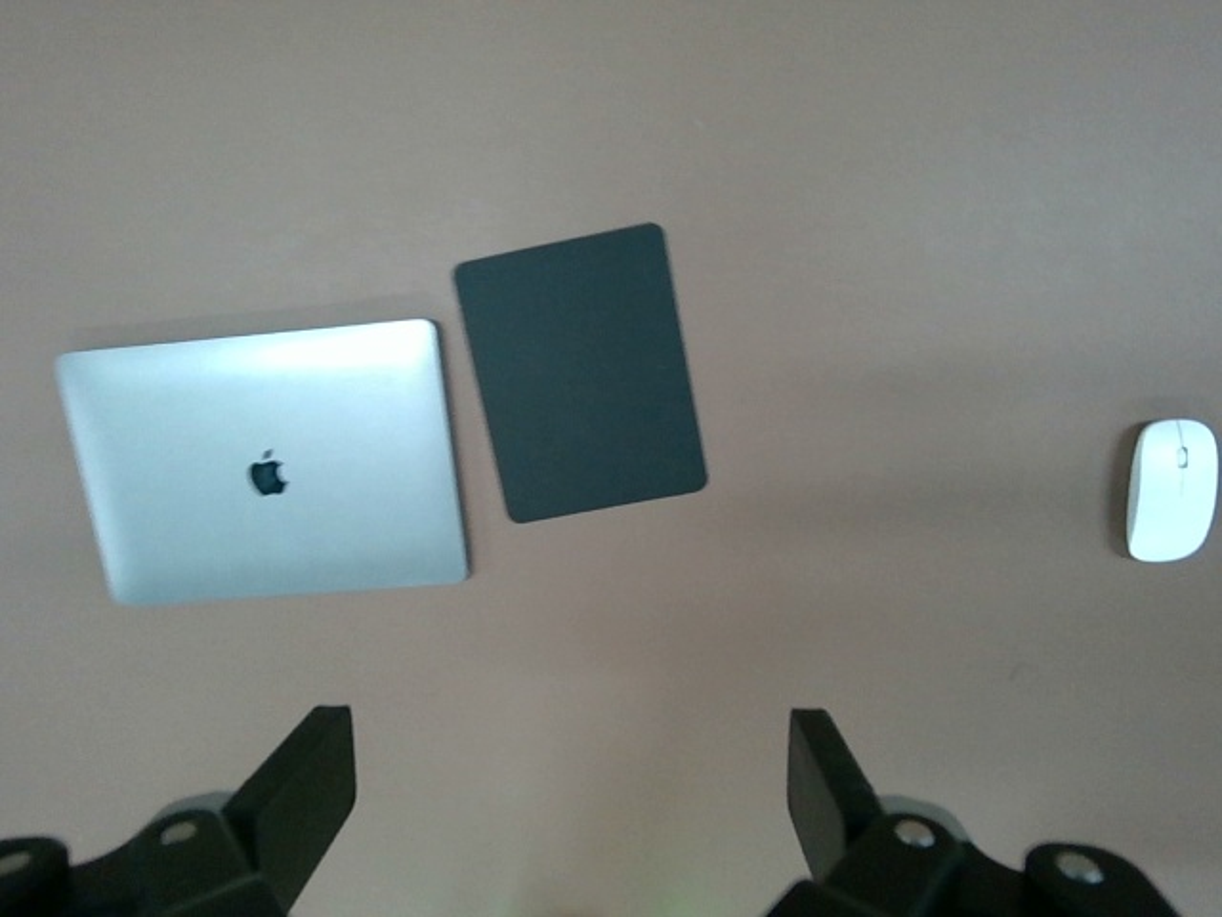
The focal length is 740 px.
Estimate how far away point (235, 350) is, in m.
0.57
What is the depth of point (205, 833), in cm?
10.4
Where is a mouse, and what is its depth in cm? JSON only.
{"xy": [1169, 490], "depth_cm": 55.7}
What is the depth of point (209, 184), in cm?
55.4
